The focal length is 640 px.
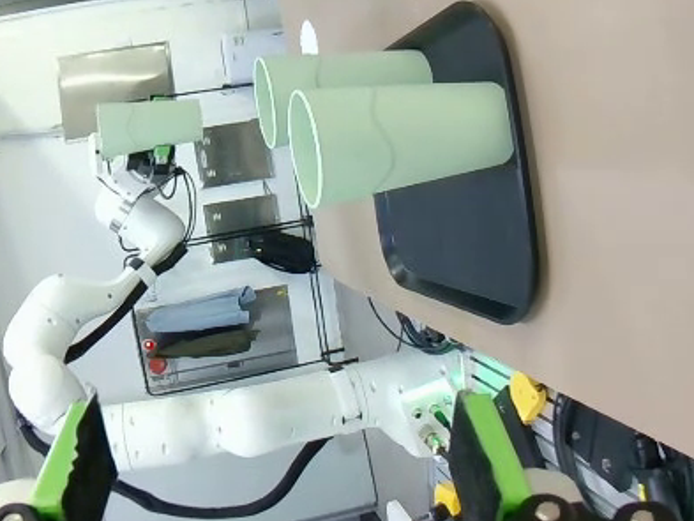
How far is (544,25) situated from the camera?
0.404 metres

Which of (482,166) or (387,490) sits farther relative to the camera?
(387,490)

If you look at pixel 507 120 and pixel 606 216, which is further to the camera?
pixel 507 120

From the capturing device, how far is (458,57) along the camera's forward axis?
525 millimetres

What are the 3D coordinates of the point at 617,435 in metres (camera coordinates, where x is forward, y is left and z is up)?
(0.609, -0.282, -0.180)

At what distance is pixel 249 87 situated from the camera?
166.69 inches

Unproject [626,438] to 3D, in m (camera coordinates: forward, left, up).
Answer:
(0.598, -0.288, -0.181)

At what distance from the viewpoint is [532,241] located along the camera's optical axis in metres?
0.468

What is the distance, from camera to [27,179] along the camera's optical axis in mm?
3952

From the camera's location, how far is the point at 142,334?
13.545 ft

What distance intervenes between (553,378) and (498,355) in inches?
3.56

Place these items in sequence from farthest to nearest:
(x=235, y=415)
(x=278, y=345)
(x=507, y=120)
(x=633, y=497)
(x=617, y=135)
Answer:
(x=278, y=345) → (x=235, y=415) → (x=633, y=497) → (x=507, y=120) → (x=617, y=135)

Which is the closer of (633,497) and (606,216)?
(606,216)

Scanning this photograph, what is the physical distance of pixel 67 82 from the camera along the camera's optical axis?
395.2 cm

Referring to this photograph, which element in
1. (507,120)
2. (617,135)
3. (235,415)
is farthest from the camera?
(235,415)

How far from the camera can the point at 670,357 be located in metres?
0.347

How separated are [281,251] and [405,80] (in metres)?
3.597

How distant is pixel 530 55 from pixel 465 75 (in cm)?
9.8

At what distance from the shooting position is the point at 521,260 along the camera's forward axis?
0.496m

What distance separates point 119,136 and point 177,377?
11.543ft

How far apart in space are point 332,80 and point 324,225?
57.0 cm

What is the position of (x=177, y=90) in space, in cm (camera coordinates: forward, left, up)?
(414.7, 113.9, 115.5)

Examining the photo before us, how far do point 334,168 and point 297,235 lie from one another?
384.8cm
